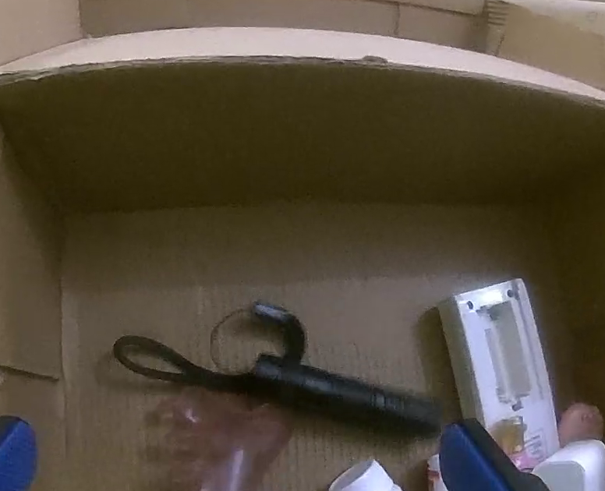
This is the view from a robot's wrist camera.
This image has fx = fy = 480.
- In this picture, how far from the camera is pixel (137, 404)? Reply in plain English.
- 189 millimetres, roughly.
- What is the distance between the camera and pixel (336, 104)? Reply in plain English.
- Approximately 162 millimetres.
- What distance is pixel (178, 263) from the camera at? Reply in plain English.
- That's 214 millimetres.
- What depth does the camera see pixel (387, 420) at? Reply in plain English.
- Maybe 195 millimetres.
